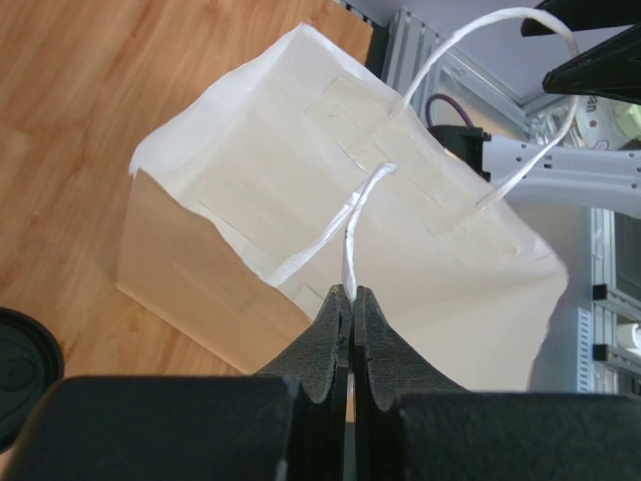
- Estimate the distance between the camera and pixel (x=294, y=137). [millimetres]
- 252 mm, roughly.
- Where along the depth axis is pixel (x=177, y=88), counting from the camera, in millimetres?
- Estimated at 458 mm.
- distance from camera to pixel (x=590, y=60), in millimetres?
- 198 mm, roughly.
- What's the camera's distance to pixel (x=328, y=94), in millimetres?
- The camera is 230 mm from pixel (x=328, y=94).
- Depth of pixel (x=6, y=234) from the viewer, in millimetres?
- Looks like 365 mm.
- distance from camera to pixel (x=183, y=83), in millimetres?
- I'd say 463 mm.
- More than 200 mm between the camera and pixel (x=55, y=97)?
- Yes.
- Straight-line distance, pixel (x=294, y=137) to pixel (x=183, y=83), in millimetres?
- That's roughly 267 mm.
